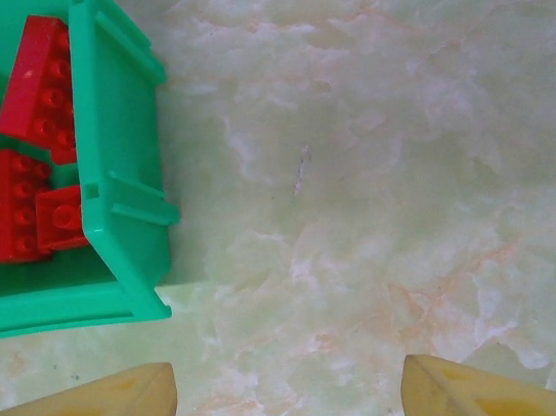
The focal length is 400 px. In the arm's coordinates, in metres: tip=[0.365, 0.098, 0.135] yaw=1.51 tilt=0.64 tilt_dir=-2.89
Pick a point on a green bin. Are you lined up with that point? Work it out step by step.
Green bin: pixel (98, 284)
Where the gripper would land if lowered vertically: (338, 327)
Error right in the image ≈ -0.110 m
Error up in the image ≈ 0.024 m
Image right, in the arm's axes = (cos(yaw), sin(yaw)) = (cos(1.51), sin(1.51)) = (0.061, 0.998)
Image up, in the arm's axes = (-sin(yaw), cos(yaw)) = (-0.998, 0.061)
Move = error right × image right + error up × image up = -0.110 × (0.061, 0.998) + 0.024 × (-0.998, 0.061) = (-0.031, -0.108) m
New position = tip + move = (0.365, 0.098) + (-0.031, -0.108) = (0.334, -0.010) m
Distance to move = √((-0.031)² + (-0.108)²) = 0.112 m
Lined up (within 0.02 m)? 0.112 ≥ 0.02, so no
